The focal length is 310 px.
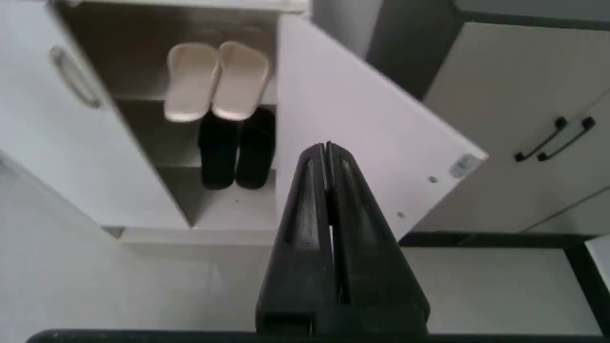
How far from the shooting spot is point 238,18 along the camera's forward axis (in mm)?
617

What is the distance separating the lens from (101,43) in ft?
2.009

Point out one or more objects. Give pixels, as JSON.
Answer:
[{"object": "black slippers", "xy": [236, 148]}]
